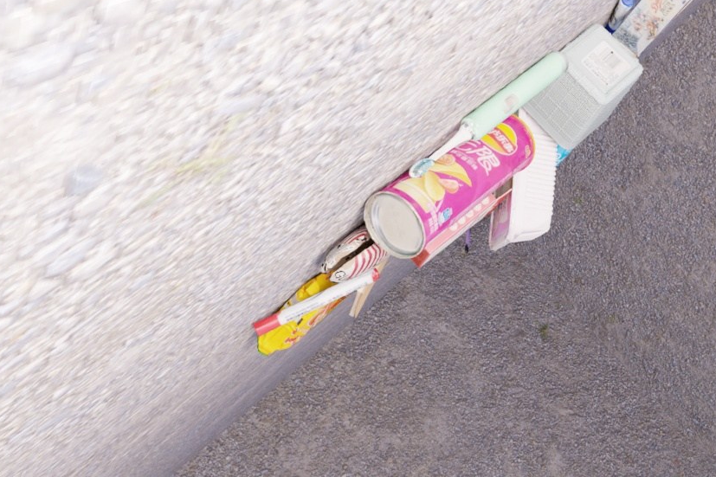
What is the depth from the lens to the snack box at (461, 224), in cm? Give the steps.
Opposite edges: (414, 263), (510, 186)
True span parallel to the image plane ≈ 14.9 cm
Span in pixels = sqrt((510 - 414)^2 + (263 - 186)^2) = 123 px
Focal length ≈ 790 px
Depth = focal length * true span / span in pixels = 790 * 14.9 / 123 = 95.7 cm
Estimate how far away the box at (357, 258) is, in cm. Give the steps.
Opposite edges: (321, 273), (369, 234)
True span parallel to the image plane ≈ 6.6 cm
Span in pixels = sqrt((369 - 321)^2 + (273 - 234)^2) = 62 px
Depth = focal length * true span / span in pixels = 790 * 6.6 / 62 = 84.1 cm
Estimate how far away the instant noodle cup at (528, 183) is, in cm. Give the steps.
Opposite edges: (530, 116), (493, 250)
True span parallel to the image plane ≈ 17.7 cm
Span in pixels = sqrt((530 - 493)^2 + (250 - 116)^2) = 139 px
Depth = focal length * true span / span in pixels = 790 * 17.7 / 139 = 100.6 cm
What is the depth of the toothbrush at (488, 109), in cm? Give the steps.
Opposite edges: (409, 176), (564, 58)
True span parallel to the image plane ≈ 18.8 cm
Span in pixels = sqrt((564 - 409)^2 + (176 - 58)^2) = 195 px
Depth = focal length * true span / span in pixels = 790 * 18.8 / 195 = 76.2 cm
